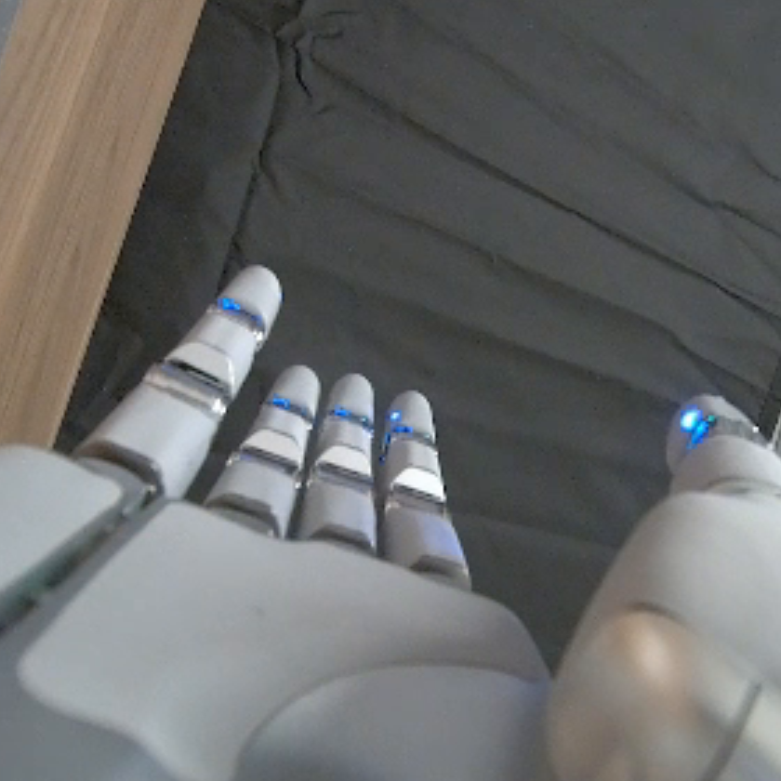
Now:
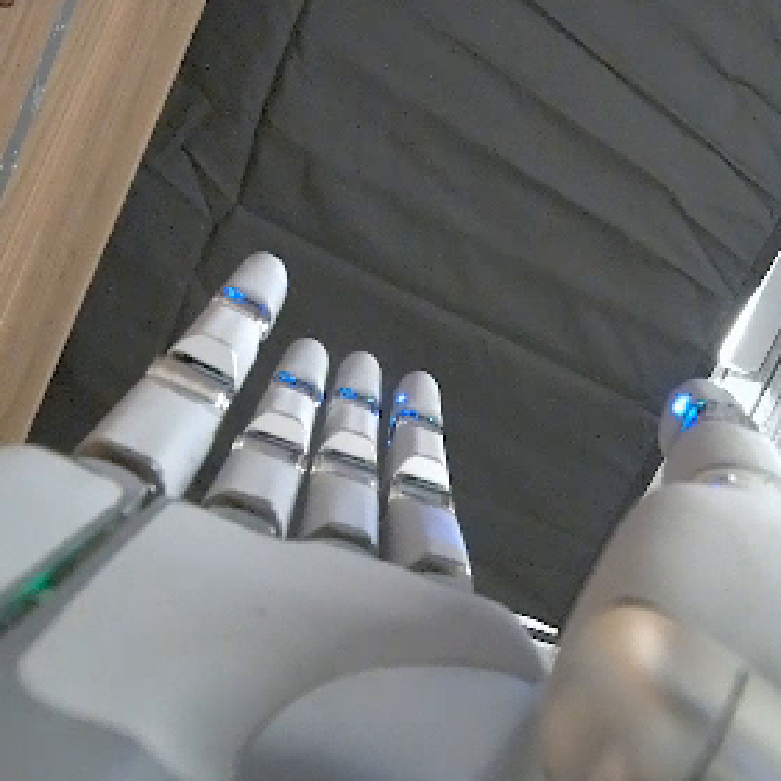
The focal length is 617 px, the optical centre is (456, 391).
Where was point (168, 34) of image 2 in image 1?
[75, 301]
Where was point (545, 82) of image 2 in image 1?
[517, 245]
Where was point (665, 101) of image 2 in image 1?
[647, 240]
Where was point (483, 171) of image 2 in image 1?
[464, 350]
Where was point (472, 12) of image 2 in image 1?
[429, 189]
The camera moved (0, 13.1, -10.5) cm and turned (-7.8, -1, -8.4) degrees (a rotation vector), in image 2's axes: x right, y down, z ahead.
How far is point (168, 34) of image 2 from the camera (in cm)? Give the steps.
In image 1: (75, 301)
Lens distortion: small, but non-square pixels can throw off triangulation
Depth ≈ 55.0 cm
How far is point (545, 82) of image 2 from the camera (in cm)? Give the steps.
In image 1: (517, 245)
Lens distortion: small, but non-square pixels can throw off triangulation
Depth ≈ 82.2 cm
